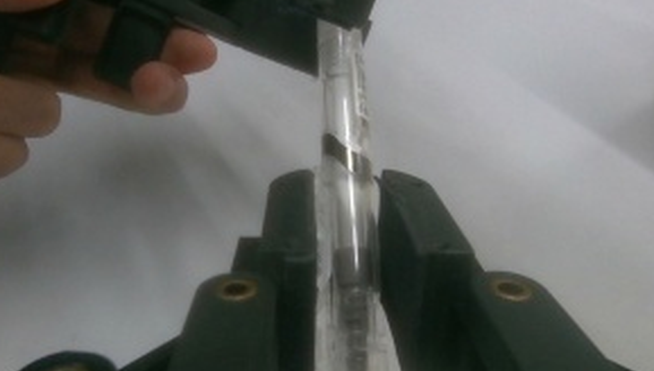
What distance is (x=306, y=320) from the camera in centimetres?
7.3

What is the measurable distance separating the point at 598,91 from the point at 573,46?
37 mm

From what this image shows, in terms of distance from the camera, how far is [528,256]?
0.616 ft

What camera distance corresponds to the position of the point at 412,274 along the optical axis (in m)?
0.074

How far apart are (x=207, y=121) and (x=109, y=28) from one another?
8.4cm

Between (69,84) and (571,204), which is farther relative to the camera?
(571,204)

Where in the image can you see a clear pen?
(342, 132)

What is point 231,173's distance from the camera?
21.9 cm

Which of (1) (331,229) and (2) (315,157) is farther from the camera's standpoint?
(2) (315,157)

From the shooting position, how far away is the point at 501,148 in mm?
223

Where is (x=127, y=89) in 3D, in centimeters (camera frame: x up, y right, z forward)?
(3.4, -7.0, 16.8)

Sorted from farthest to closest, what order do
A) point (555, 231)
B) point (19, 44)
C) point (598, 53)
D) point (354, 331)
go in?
point (598, 53), point (555, 231), point (19, 44), point (354, 331)

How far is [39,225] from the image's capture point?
204mm

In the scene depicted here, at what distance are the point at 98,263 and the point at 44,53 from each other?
0.082 metres

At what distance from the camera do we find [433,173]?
21.5 cm

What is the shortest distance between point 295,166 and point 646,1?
233mm

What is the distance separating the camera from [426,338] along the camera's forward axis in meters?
0.075

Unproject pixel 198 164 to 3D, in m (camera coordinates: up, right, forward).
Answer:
(0.010, -0.059, 0.223)
